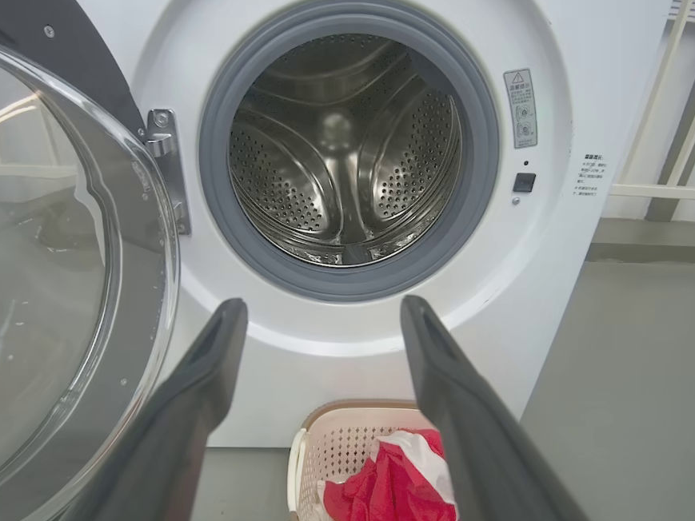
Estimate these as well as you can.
Input: Which is further off, the surface at (325, 353) or the surface at (618, 10)? Answer in a sentence.
Output: Of the surface at (325, 353) and the surface at (618, 10), the more distant from the viewpoint is the surface at (325, 353).
Input: Estimate depth: the surface at (93, 46). Answer in a sentence.
Output: The estimated depth of the surface at (93, 46) from the camera is 246 millimetres.
Input: Looking at this photo, what's the depth of the surface at (587, 499)? Answer in a sentence.
Output: The camera is separated from the surface at (587, 499) by 600 millimetres.
Input: Report the depth difference of the surface at (383, 455) with respect to the surface at (514, 23). Answer in a sentence.
Output: The depth gap between the surface at (514, 23) and the farther surface at (383, 455) is 165 millimetres.
Input: Estimate how far from the lens the surface at (654, 353) is. Answer in a sentence.
Output: In camera coordinates, the surface at (654, 353) has a depth of 1016 millimetres.
Input: What is the distance between the surface at (93, 46) and the surface at (325, 353), measured point to point? Answer in a sentence.
Output: The surface at (325, 353) lies at a distance from the surface at (93, 46) of about 417 millimetres.
